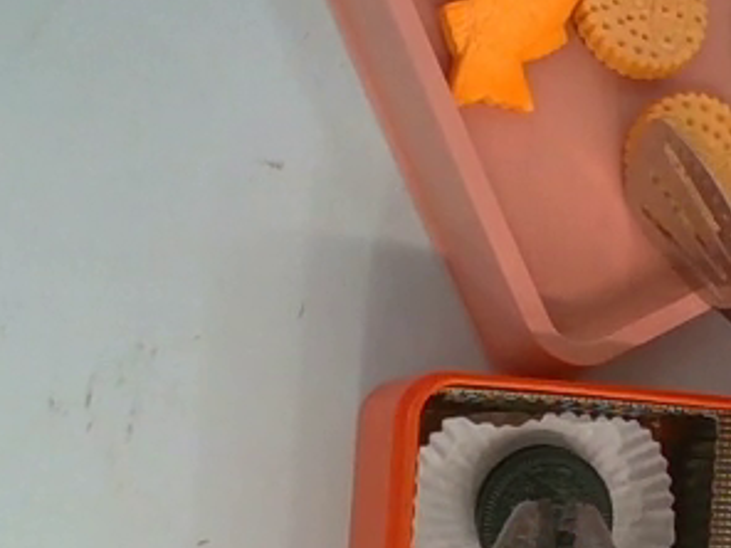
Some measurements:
distance from camera to the spot at (596, 99): 14.2 in
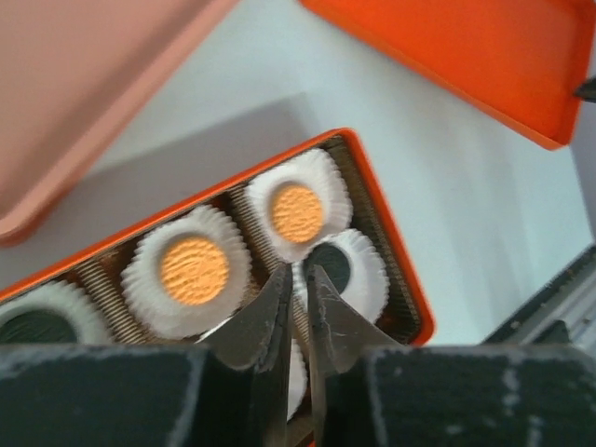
distance from camera to the spot at (332, 237): 13.7 in
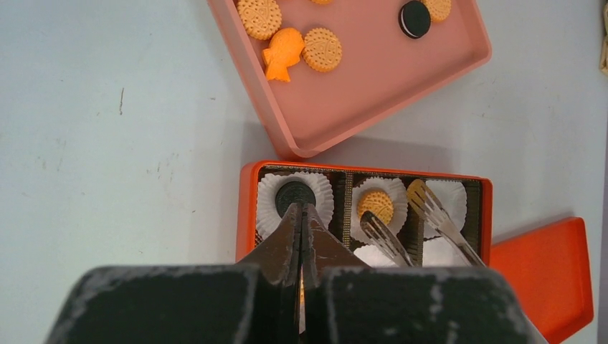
distance from camera to the spot at (164, 322): 1.2 in
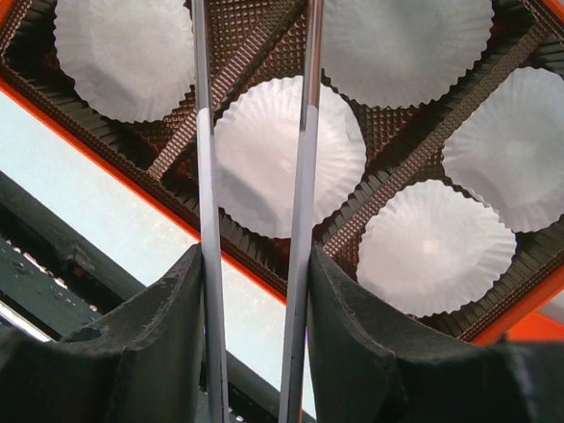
distance from camera to the spot at (130, 66): 9.5 in
